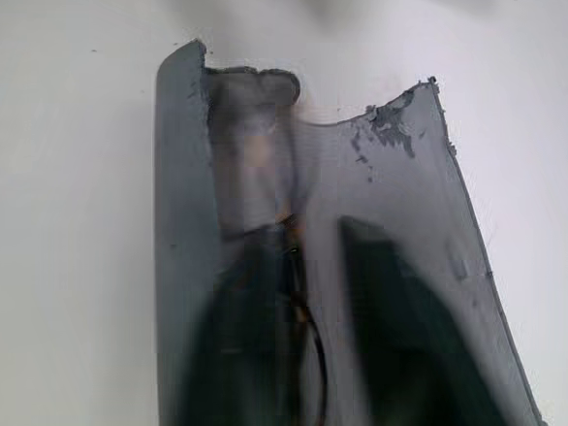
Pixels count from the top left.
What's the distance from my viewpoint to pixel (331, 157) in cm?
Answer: 13.4
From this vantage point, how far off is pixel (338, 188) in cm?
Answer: 12.8
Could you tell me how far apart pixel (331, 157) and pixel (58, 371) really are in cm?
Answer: 10.8
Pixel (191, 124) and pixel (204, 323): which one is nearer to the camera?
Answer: pixel (204, 323)
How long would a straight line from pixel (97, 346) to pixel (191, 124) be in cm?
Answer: 7.1
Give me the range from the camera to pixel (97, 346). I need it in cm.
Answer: 11.1
